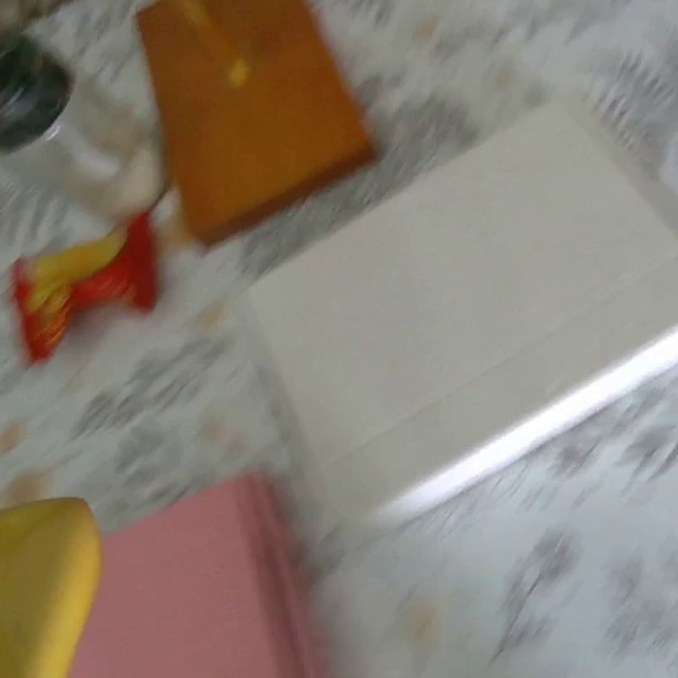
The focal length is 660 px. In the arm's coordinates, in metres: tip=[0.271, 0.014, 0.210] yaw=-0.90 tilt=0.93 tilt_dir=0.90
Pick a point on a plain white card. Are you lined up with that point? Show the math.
Plain white card: pixel (479, 313)
Where the gripper would land if it went straight down: (564, 573)
Gap right in the picture ≈ -0.022 m
Gap up in the picture ≈ 0.104 m
Picture right, in the arm's axes = (cos(yaw), sin(yaw)) = (cos(-0.90), sin(-0.90)) = (0.622, -0.783)
Picture up, in the arm's axes = (-sin(yaw), cos(yaw)) = (0.783, 0.622)
Move = gap right * picture right + gap up * picture up = -0.022 * (0.622, -0.783) + 0.104 * (0.783, 0.622) = (0.068, 0.082) m
Goal = tip + move = (0.271, 0.014) + (0.068, 0.082) = (0.339, 0.096) m
Length of the move = sqrt(0.068^2 + 0.082^2) = 0.107 m
Lined up (within 0.02 m)? 0.107 >= 0.02, so no
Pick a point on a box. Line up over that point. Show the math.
Box: pixel (195, 590)
Where the gripper would land if it went straight down: (564, 573)
Gap right in the picture ≈ -0.151 m
Gap up in the picture ≈ -0.004 m
Picture right, in the arm's axes = (cos(yaw), sin(yaw)) = (cos(-0.90), sin(-0.90)) = (0.622, -0.783)
Picture up, in the arm's axes = (-sin(yaw), cos(yaw)) = (0.783, 0.622)
Move = gap right * picture right + gap up * picture up = -0.151 * (0.622, -0.783) + (-0.004) * (0.783, 0.622) = (-0.097, 0.116) m
Goal = tip + move = (0.271, 0.014) + (-0.097, 0.116) = (0.174, 0.130) m
Length of the move = sqrt((-0.097)^2 + 0.116^2) = 0.151 m
Lined up already (within 0.02 m)? 0.151 >= 0.02, so no
